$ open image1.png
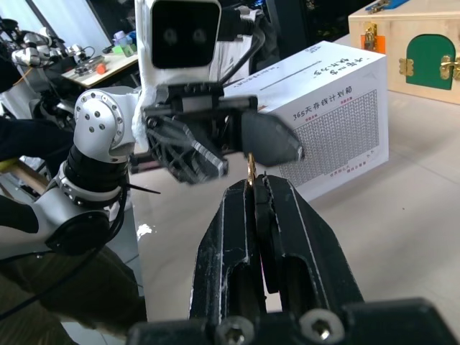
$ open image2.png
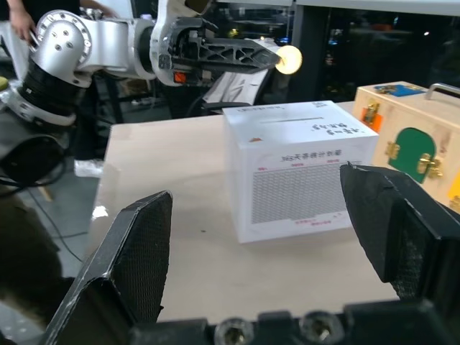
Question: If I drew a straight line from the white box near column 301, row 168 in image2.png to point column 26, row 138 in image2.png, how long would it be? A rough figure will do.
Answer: 31 cm

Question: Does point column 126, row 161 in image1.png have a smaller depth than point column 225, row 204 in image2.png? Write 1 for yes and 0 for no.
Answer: 1

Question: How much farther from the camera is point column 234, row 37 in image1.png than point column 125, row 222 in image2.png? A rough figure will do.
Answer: 11 cm

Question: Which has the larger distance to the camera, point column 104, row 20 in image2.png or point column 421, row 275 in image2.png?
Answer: point column 104, row 20 in image2.png

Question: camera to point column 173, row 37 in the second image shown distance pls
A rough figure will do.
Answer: 25 cm

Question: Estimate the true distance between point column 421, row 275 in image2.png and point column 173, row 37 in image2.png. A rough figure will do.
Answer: 26 cm

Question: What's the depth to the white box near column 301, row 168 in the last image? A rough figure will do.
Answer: 32 cm

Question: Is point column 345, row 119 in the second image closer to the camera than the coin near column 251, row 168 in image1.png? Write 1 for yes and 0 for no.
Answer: 0

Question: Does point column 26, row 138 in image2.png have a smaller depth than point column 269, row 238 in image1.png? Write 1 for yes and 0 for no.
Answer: 0

